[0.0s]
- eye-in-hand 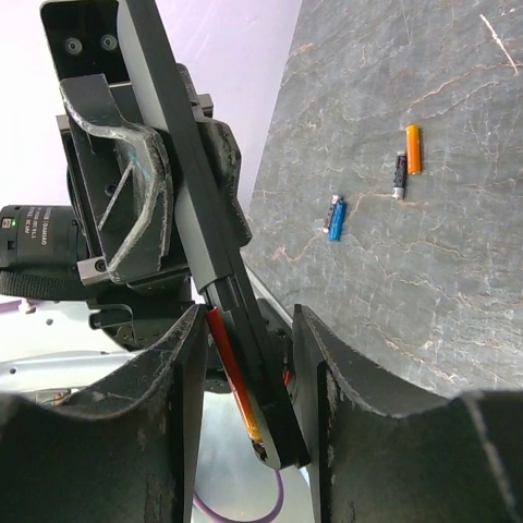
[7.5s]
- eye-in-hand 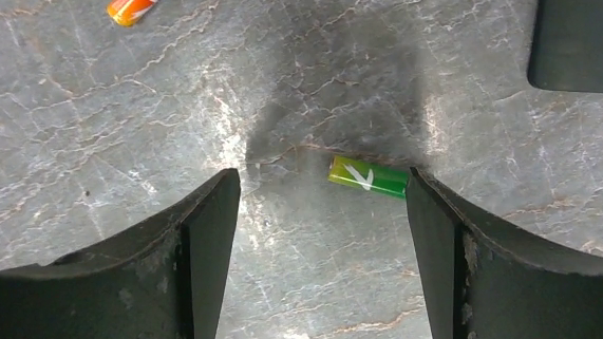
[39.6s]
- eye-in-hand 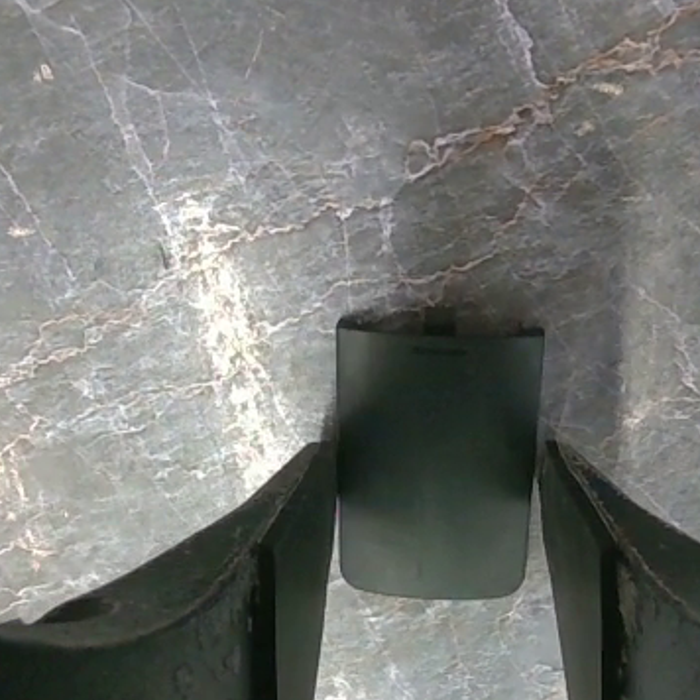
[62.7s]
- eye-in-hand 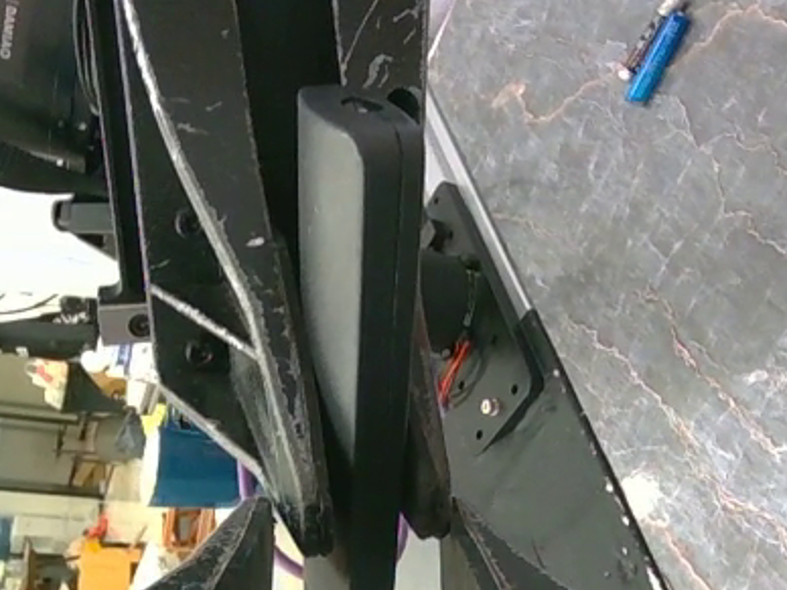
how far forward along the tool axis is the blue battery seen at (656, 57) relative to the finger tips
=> 0.29 m more.
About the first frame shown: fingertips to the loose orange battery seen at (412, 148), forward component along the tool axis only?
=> About 0.22 m, forward only.
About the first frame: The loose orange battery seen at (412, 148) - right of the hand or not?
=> yes
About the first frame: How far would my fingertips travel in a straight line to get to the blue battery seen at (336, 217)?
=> Around 0.33 m, I'd say.
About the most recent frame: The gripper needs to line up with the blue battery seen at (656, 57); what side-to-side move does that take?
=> 0.14 m to the right or so.
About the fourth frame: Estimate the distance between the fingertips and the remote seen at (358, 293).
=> The fingertips are 0.05 m from the remote seen at (358, 293).
